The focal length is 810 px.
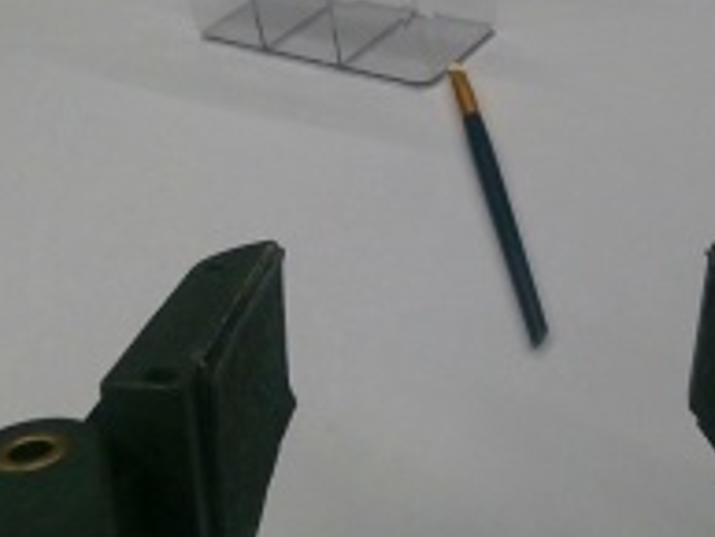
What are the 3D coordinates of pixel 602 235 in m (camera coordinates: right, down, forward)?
(0.075, -0.010, 0.239)

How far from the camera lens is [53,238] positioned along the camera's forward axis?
0.279 meters

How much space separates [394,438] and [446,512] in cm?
2.5

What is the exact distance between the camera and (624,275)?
225 mm

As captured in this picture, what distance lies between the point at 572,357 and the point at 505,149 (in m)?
0.098

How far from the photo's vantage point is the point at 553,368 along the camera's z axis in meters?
0.205

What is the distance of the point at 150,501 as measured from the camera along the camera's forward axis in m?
0.076

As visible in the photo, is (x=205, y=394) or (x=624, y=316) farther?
(x=624, y=316)

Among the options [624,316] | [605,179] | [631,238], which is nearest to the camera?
[624,316]

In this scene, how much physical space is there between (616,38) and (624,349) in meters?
0.174

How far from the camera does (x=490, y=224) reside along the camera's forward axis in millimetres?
251

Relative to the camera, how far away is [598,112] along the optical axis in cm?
28.8

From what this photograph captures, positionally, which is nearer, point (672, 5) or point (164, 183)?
point (164, 183)

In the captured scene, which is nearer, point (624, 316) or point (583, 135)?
point (624, 316)

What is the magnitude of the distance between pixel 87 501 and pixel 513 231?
19.0 cm

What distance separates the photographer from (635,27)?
13.13 inches

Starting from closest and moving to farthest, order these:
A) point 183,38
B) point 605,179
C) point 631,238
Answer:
1. point 631,238
2. point 605,179
3. point 183,38

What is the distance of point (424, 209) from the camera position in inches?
10.28

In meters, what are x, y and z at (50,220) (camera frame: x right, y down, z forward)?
(-0.104, -0.016, 0.286)

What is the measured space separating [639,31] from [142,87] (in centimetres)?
21.1

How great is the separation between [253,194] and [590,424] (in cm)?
14.3

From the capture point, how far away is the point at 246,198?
0.919 feet

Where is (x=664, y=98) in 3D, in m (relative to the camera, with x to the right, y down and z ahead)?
(0.114, -0.063, 0.291)
